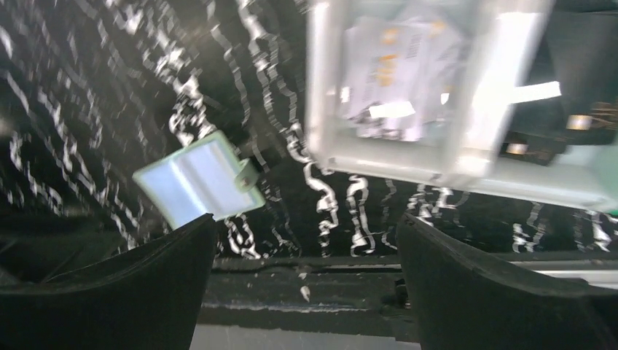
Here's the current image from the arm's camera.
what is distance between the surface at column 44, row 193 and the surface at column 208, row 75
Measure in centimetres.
39.1 cm.

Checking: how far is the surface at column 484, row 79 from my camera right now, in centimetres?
19.3 cm.

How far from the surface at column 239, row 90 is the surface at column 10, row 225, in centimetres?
26.8 cm.

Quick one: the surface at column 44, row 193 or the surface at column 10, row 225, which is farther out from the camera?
The surface at column 44, row 193.

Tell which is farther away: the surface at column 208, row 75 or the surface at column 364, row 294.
The surface at column 364, row 294.

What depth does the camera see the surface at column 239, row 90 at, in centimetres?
32.6 cm.

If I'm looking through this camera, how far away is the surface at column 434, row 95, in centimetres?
26.1 cm.

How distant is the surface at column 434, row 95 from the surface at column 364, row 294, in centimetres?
27.9 cm.

